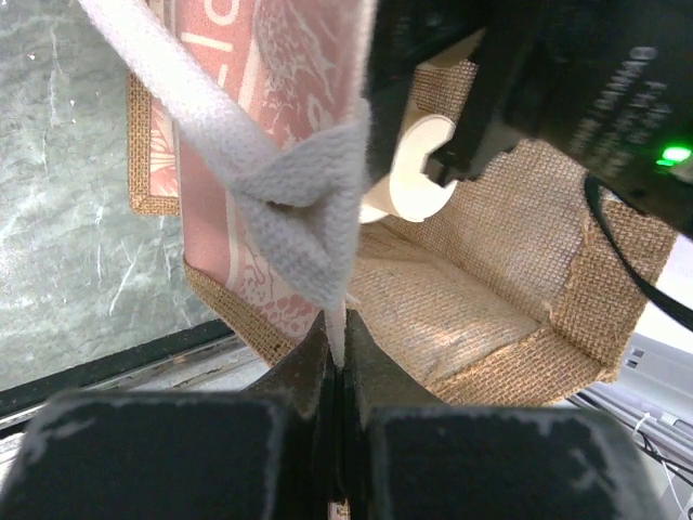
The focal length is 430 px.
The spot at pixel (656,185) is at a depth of 9.3 centimeters.
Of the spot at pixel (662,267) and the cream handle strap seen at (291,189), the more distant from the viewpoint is the spot at pixel (662,267).
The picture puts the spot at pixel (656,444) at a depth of 59.8 centimeters.
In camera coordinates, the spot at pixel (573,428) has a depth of 3.2 centimeters.
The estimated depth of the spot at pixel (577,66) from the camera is 9.2 centimeters.
